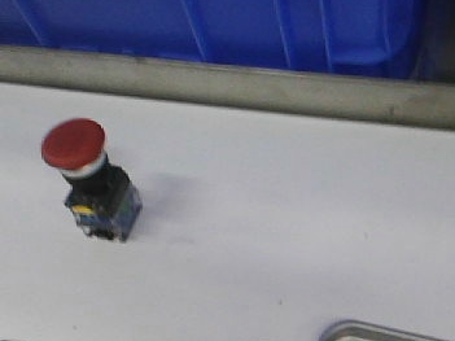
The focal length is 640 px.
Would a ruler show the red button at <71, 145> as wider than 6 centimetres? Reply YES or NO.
NO

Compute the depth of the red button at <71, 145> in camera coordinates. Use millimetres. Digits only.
370

